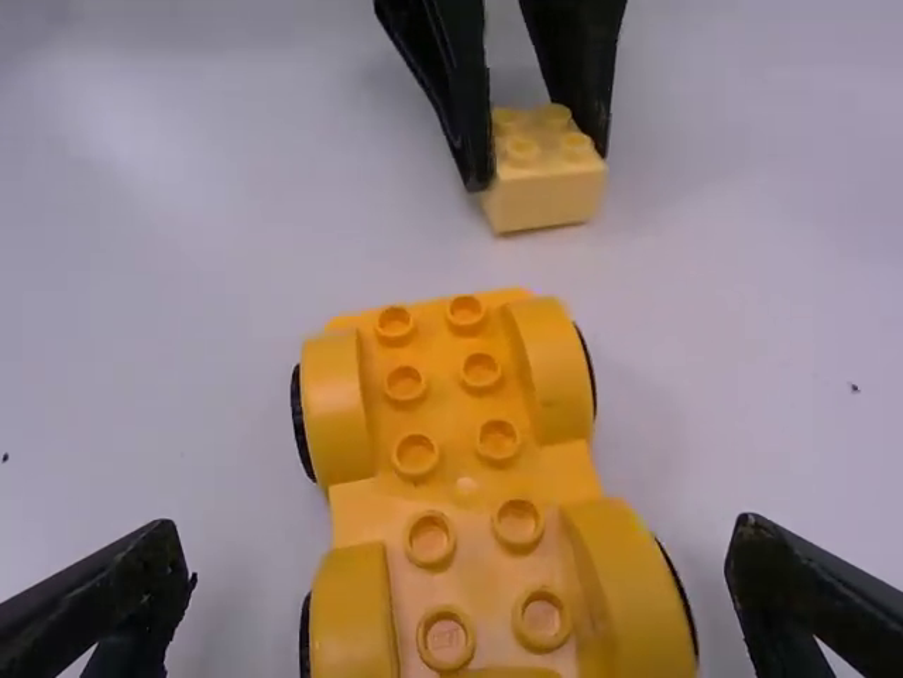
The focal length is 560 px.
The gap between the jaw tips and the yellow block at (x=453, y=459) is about 1.8 cm.
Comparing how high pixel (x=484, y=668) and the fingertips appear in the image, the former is lower.
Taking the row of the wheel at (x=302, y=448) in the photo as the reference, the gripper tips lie below it.
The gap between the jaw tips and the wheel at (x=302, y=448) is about 3.9 cm.
